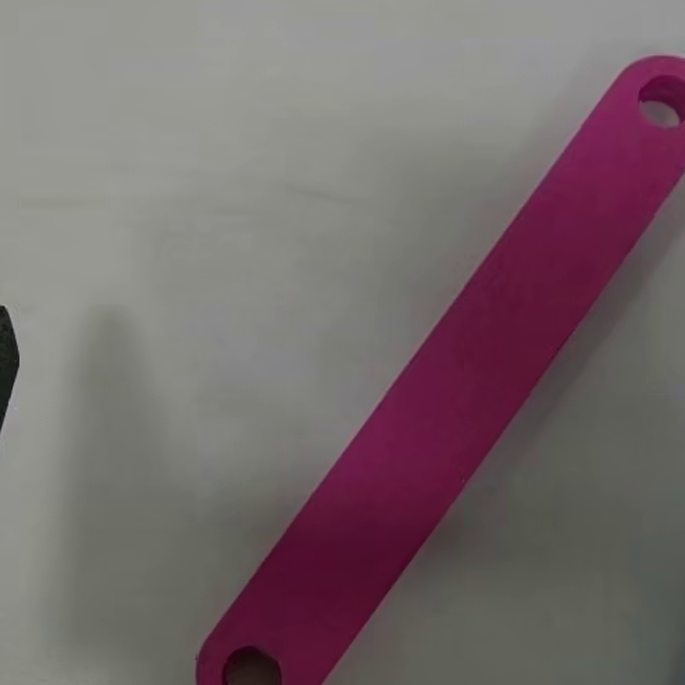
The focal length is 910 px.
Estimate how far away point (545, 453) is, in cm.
14.5
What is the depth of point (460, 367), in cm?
14.2
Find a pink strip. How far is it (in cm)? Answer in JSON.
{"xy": [375, 507], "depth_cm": 13.8}
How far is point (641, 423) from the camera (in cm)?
14.4
